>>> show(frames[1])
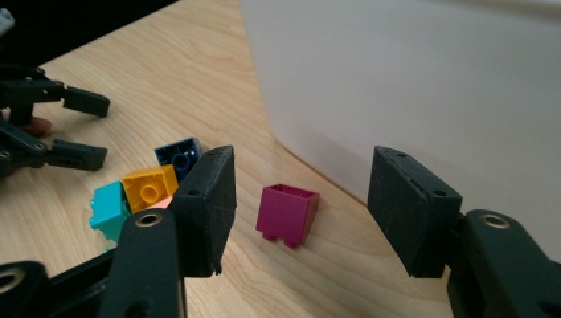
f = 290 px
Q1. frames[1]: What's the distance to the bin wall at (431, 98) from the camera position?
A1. 4.1 in

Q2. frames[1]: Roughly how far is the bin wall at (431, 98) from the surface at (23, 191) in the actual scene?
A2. 12.9 in

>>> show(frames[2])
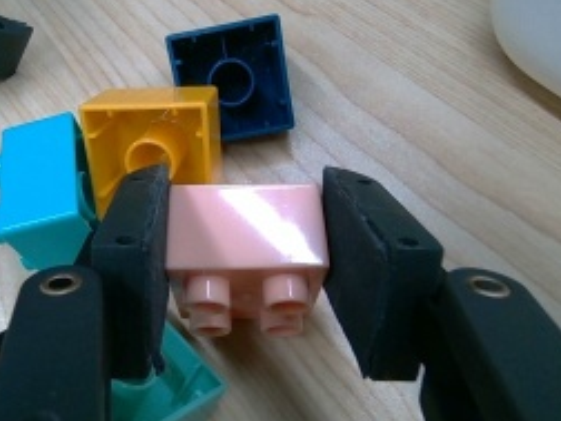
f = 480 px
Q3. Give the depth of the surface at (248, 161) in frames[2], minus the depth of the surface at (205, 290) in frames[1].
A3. -1.4 in

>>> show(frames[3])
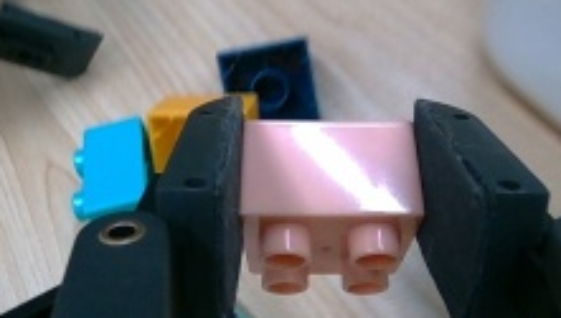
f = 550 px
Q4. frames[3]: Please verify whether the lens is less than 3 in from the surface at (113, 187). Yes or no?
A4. no

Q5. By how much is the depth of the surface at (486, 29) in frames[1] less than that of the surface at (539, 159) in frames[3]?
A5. 4.2 in

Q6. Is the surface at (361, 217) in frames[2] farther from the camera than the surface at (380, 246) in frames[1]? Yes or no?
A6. no

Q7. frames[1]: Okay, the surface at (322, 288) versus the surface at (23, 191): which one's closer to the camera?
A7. the surface at (322, 288)

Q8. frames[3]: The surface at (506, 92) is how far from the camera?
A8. 7.8 in

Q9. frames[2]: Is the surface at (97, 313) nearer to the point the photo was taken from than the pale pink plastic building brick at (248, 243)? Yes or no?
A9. yes

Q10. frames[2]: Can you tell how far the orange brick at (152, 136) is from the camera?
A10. 4.5 in

